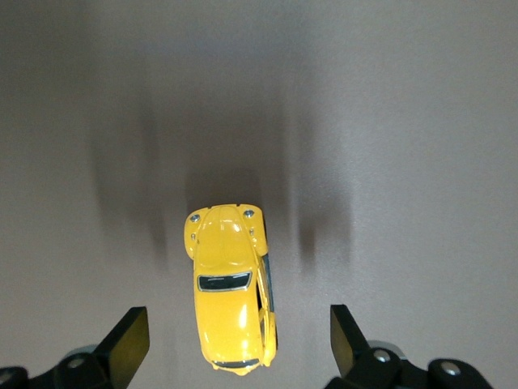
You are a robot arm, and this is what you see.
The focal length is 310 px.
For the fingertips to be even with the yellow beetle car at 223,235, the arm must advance 0.008 metres.
